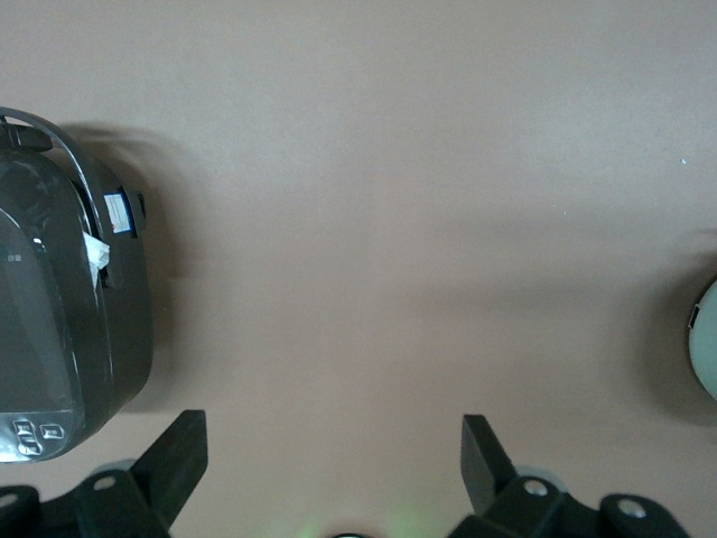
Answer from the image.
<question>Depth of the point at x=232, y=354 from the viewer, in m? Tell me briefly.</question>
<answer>Somewhere near 0.641 metres.</answer>
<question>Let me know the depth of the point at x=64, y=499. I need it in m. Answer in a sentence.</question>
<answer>The point at x=64, y=499 sits about 0.108 metres away.</answer>
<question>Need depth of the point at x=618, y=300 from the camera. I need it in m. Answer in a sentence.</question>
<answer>Its depth is about 0.601 metres.</answer>
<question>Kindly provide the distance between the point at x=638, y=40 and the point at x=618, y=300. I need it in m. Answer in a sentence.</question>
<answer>My estimate is 0.333 metres.</answer>
